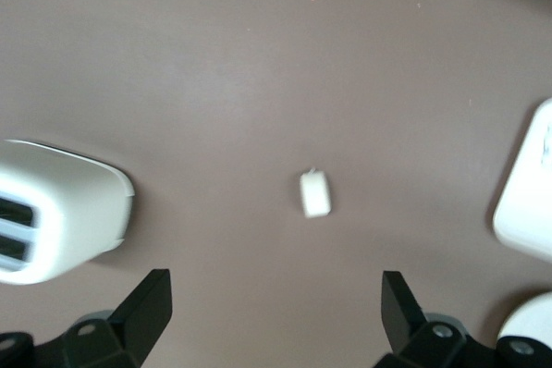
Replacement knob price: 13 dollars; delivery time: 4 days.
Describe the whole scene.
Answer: A smooth grey-brown surface holds a small white object near the middle. A rounded white object with dark slots, which looks like a toaster, is cut off at the left, and two more white items are cut off at the right. Black gripper parts with bolts show in the lower corners.
how far is the point @ (314,194) in front of gripper along the direction its pointing
(Unit: cm) Don't use digits.
Answer: Thirty-five centimetres.
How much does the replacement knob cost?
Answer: The replacement knob costs 13 dollars.
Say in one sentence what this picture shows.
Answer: Several white objects lie on a plain grey-brown surface, with two black gripper fingers at the bottom edge.
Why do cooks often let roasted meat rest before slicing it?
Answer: Resting helps the meat keep more of its juices when it is cut.
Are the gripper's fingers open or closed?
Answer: Open, spread apart
Compute the lateral displacement of the point @ (314,194) from the center of the fingertips. (Unit: cm) Don't use digits.
Answer: Three centimetres right.
